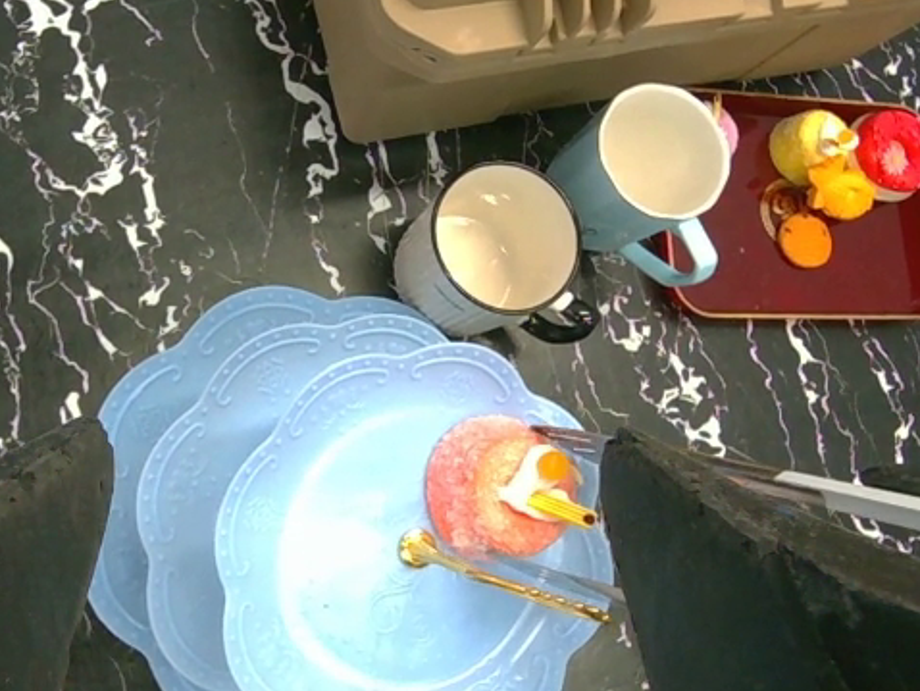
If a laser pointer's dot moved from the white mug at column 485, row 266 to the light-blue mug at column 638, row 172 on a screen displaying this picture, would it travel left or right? right
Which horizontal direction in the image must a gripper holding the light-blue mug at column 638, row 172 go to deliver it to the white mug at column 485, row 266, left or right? left
